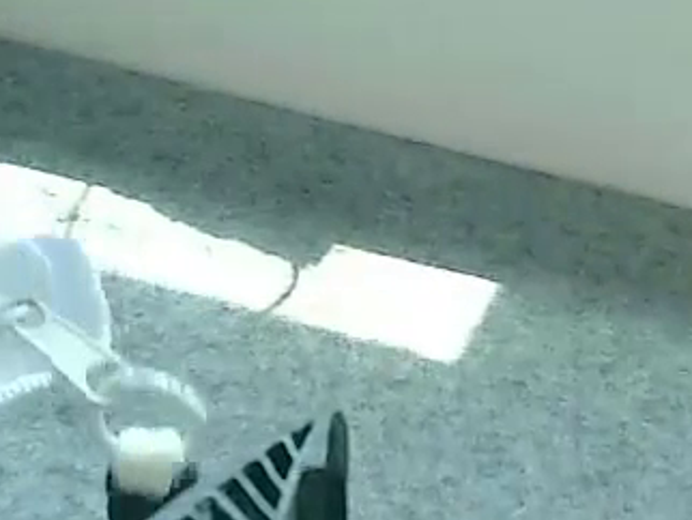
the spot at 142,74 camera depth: 52 cm
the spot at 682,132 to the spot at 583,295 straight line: 12 cm
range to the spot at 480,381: 39 cm
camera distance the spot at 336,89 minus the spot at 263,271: 10 cm
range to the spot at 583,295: 44 cm
